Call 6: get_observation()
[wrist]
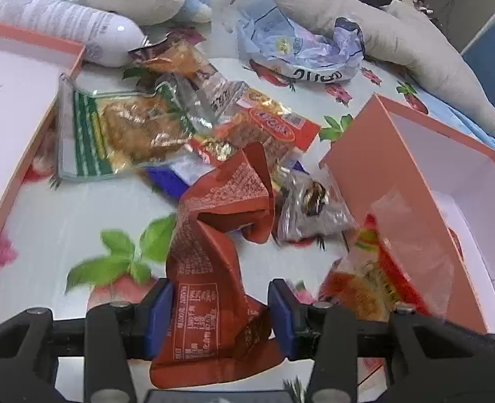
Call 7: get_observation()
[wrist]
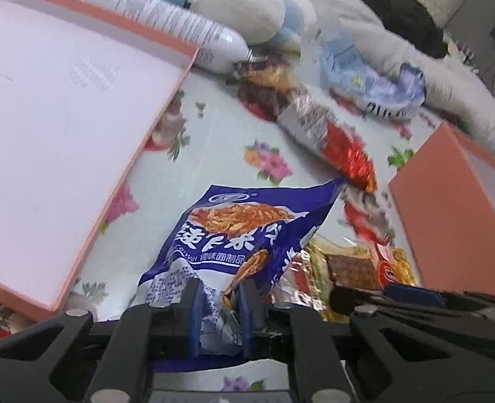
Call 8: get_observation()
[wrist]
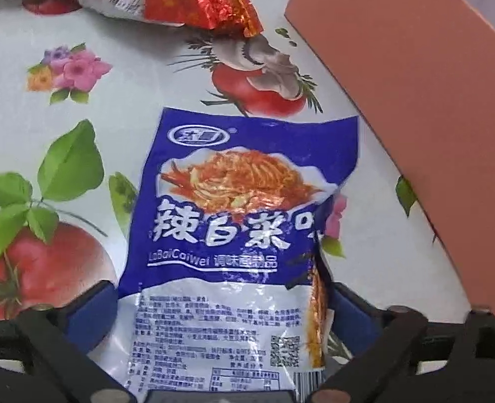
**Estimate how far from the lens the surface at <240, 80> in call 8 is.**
I'd estimate 25.2 centimetres.

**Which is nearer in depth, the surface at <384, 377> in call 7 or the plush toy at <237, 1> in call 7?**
I'd say the surface at <384, 377> in call 7.

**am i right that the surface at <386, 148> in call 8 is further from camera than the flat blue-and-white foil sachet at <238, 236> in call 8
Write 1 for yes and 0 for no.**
1

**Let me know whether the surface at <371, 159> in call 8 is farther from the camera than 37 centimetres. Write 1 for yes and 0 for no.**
0

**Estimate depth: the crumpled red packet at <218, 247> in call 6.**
Looks like 14.4 centimetres.

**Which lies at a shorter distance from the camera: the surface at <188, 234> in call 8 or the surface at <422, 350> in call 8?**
The surface at <422, 350> in call 8 is the nearer one.

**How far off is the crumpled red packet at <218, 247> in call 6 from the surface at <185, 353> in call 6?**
Best guess: 4.5 centimetres.

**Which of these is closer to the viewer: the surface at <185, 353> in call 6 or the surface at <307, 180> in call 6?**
The surface at <185, 353> in call 6 sits closer.

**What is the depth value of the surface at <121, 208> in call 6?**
It's roughly 29.9 centimetres from the lens.

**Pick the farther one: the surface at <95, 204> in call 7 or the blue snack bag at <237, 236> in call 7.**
The surface at <95, 204> in call 7.

